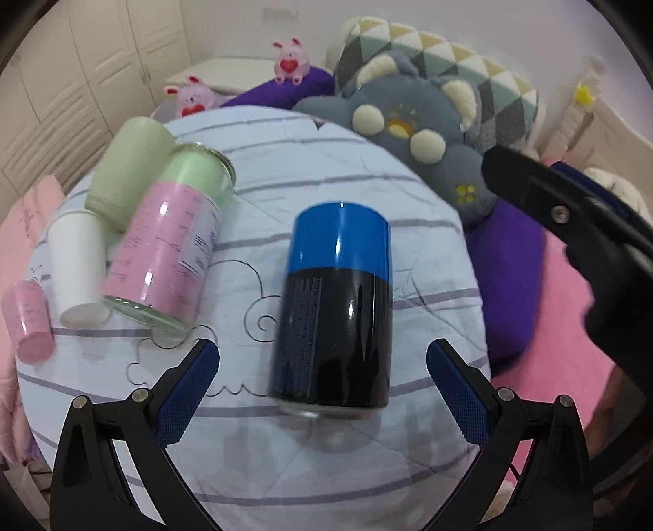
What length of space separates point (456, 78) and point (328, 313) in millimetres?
750

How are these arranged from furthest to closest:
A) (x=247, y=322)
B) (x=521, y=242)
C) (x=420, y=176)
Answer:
(x=420, y=176) → (x=521, y=242) → (x=247, y=322)

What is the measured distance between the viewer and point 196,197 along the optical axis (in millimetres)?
151

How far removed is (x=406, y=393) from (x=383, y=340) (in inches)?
2.34

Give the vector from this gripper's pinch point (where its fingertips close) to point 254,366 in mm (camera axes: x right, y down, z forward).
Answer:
(-43, 29, 22)

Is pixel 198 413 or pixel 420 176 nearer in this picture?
pixel 198 413

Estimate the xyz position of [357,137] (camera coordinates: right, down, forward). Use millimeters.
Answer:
(43, -156, 269)

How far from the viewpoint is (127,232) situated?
5.03 inches

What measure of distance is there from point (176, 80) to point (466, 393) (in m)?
1.692

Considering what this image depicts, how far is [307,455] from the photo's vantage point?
126 millimetres

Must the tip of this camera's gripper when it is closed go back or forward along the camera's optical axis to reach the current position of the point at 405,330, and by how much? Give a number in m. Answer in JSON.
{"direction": "forward", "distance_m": 0.034}

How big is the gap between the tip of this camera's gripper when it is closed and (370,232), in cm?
6.1

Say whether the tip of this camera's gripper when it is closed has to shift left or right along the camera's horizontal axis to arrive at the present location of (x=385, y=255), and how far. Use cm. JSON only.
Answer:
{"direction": "right", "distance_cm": 3.6}

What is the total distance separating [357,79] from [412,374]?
0.780 m

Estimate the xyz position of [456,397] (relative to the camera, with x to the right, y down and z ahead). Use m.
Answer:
(0.052, 0.049, 0.078)

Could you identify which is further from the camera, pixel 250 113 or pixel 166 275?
pixel 250 113

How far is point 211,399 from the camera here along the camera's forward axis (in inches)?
5.51

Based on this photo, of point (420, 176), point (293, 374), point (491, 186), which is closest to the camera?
point (491, 186)

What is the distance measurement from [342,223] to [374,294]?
4.1 cm

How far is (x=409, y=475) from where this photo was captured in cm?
11.6

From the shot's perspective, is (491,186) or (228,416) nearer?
(491,186)

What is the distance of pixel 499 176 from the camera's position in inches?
2.58

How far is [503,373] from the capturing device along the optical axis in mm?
341

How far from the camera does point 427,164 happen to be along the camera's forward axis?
57.9 cm

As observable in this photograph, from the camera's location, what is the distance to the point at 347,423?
13.7 centimetres

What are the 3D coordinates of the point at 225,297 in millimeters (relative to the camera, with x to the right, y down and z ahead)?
(-69, 20, 173)

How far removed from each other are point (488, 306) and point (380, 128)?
51.9 centimetres
